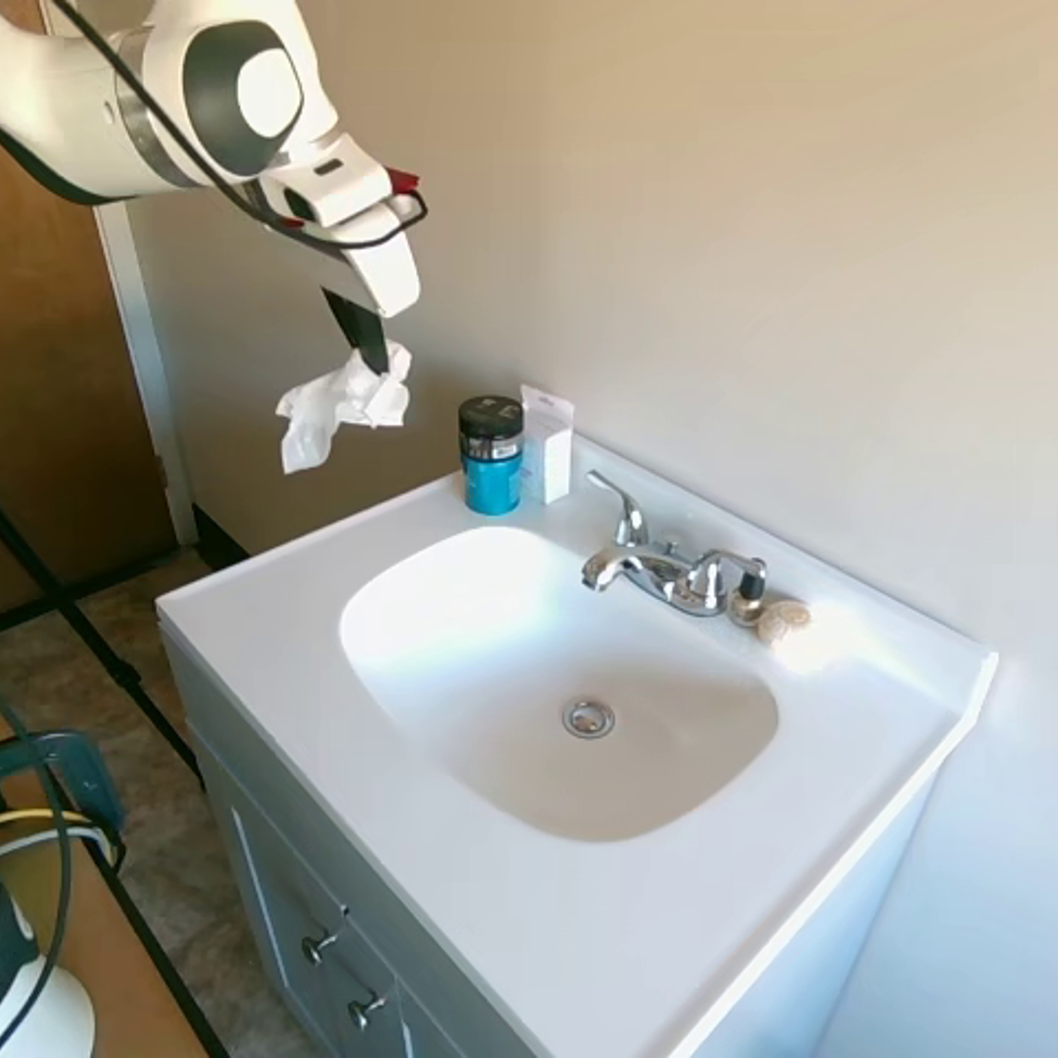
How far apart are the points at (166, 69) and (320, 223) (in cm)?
13.8
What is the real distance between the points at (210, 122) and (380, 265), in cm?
15.9
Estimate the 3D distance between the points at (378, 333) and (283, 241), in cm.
11.0
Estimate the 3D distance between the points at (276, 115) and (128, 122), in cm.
8.8
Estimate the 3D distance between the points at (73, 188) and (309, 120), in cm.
16.8
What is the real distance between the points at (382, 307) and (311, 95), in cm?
15.6
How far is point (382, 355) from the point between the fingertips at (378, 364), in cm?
1.6
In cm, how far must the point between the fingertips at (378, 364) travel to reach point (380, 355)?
1.7
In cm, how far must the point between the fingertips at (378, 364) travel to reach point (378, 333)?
3.9
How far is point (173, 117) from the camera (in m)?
0.529
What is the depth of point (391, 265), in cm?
66.5
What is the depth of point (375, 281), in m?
0.662
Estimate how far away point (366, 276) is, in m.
0.657
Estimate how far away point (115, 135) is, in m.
0.542
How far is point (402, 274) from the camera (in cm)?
67.4
